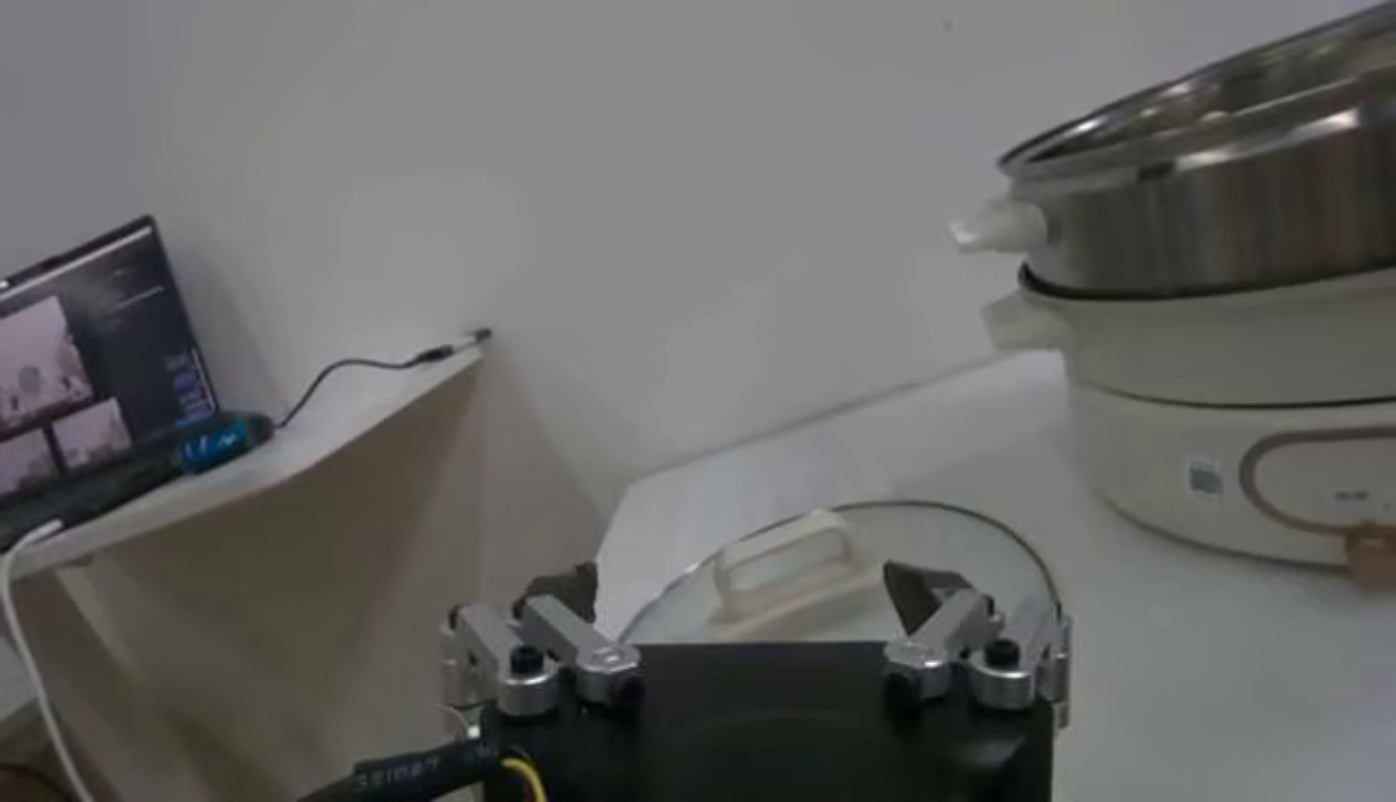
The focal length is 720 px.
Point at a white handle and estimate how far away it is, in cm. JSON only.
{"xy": [1026, 327], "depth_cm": 41.3}
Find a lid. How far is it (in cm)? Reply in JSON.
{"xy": [792, 585], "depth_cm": 43.8}
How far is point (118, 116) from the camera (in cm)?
74.8
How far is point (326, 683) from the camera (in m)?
0.951
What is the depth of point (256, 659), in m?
0.949
